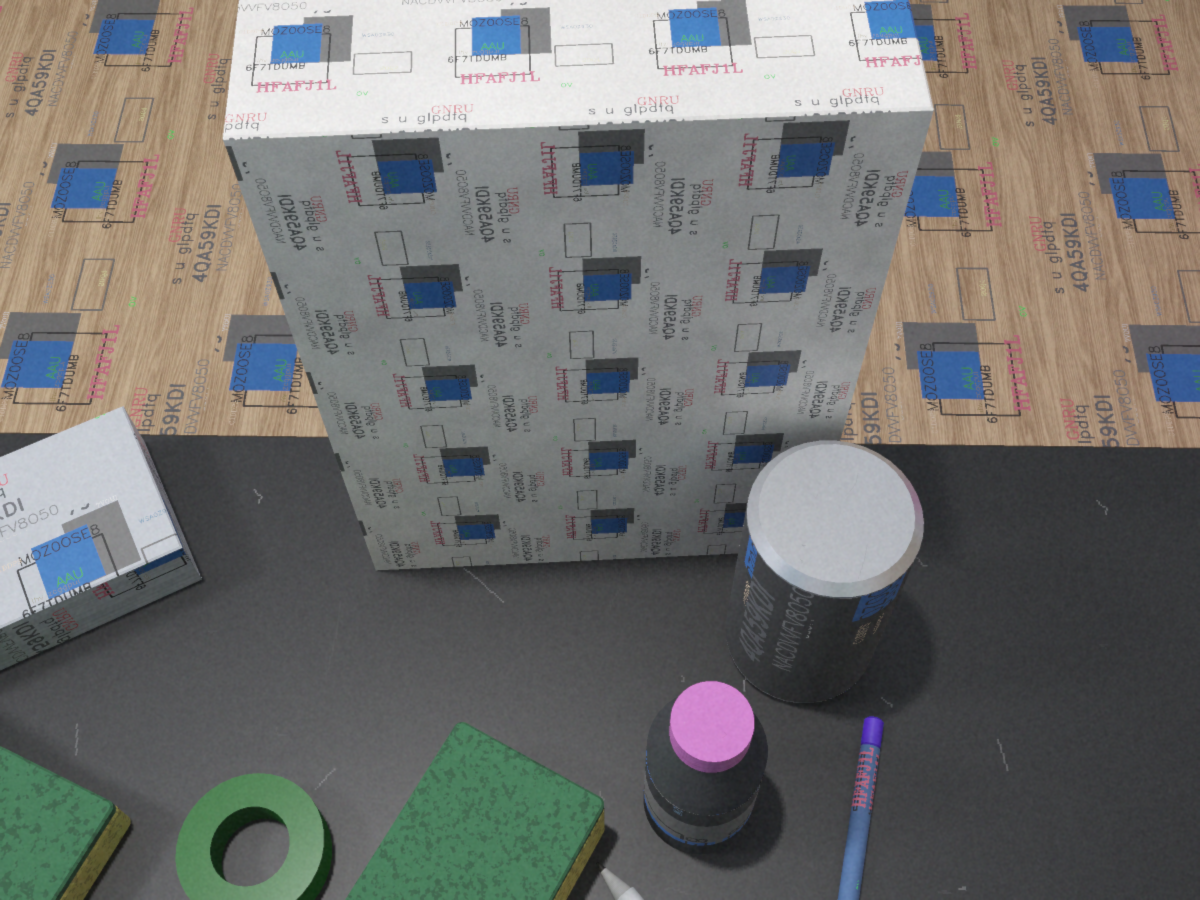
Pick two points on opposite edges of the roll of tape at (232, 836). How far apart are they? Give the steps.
Physical size ≈ 6.2 cm
Edges: (178, 836), (330, 836)
Apparent size = 330 - 178 = 152 px
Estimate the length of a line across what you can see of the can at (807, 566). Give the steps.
Physical size ≈ 6.4 cm
Edges: (741, 538), (894, 605)
Apparent size = sqrt((894 - 741)^2 + (605 - 538)^2) = 167 px
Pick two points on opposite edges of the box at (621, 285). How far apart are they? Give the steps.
Physical size ≈ 20.1 cm
Edges: (274, 285), (883, 285)
Apparent size = 883 - 274 = 609 px
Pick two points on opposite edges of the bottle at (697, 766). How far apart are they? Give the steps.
Physical size ≈ 4.4 cm
Edges: (645, 763), (763, 771)
Apparent size = sqrt((763 - 645)^2 + (771 - 763)^2) = 118 px
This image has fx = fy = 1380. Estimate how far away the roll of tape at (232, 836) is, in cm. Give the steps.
Distance = focal length * physical size / apparent size = 1380 * 6.2 / 152 = 56.3 cm
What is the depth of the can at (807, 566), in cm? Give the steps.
Distance = focal length * physical size / apparent size = 1380 * 6.4 / 167 = 52.9 cm
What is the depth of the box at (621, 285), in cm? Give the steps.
Distance = focal length * physical size / apparent size = 1380 * 20.1 / 609 = 45.5 cm
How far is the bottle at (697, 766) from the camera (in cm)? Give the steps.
Distance = focal length * physical size / apparent size = 1380 * 4.4 / 118 = 51.5 cm
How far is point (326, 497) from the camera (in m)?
0.658
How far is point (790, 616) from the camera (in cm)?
52.8
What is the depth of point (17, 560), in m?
0.604
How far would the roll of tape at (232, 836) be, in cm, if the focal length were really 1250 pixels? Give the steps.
Distance = focal length * physical size / apparent size = 1250 * 6.2 / 152 = 51.0 cm
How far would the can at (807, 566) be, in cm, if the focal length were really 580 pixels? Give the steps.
Distance = focal length * physical size / apparent size = 580 * 6.4 / 167 = 22.2 cm
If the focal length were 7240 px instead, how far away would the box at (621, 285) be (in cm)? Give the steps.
Distance = focal length * physical size / apparent size = 7240 * 20.1 / 609 = 239.0 cm
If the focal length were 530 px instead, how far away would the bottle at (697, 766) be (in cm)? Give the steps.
Distance = focal length * physical size / apparent size = 530 * 4.4 / 118 = 19.8 cm
